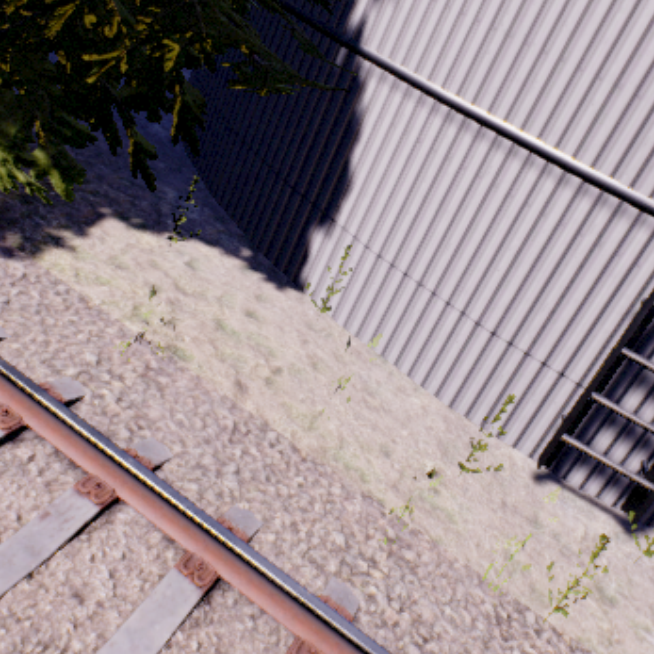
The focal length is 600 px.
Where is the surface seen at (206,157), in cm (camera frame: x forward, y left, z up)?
(871, 173, 252)

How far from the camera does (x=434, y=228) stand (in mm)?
6022

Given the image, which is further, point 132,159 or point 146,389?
point 132,159

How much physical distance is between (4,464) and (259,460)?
5.35 ft

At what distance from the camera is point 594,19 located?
183 inches

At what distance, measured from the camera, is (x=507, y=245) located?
565 centimetres

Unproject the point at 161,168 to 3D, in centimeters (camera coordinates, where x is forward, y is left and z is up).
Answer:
(856, 232, 230)

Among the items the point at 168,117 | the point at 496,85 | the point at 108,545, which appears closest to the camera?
the point at 108,545

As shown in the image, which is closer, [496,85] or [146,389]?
[146,389]

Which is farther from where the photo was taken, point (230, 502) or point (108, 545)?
point (230, 502)

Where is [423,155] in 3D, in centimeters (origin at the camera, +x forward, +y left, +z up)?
(587, -99, 176)

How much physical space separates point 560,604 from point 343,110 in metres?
5.03

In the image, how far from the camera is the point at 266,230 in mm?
7542

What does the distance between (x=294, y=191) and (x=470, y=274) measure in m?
2.42

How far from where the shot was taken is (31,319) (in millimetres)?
5036

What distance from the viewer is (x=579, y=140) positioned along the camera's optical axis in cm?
501

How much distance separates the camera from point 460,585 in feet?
15.0

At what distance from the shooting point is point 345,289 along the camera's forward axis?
22.4 feet

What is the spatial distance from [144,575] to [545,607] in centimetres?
295

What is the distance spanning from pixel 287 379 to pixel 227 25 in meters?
4.29

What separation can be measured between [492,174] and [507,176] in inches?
5.9

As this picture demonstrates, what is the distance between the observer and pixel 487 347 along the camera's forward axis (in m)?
6.07

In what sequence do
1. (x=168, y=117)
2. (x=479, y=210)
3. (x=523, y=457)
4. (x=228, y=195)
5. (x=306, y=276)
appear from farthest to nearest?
1. (x=168, y=117)
2. (x=228, y=195)
3. (x=306, y=276)
4. (x=523, y=457)
5. (x=479, y=210)
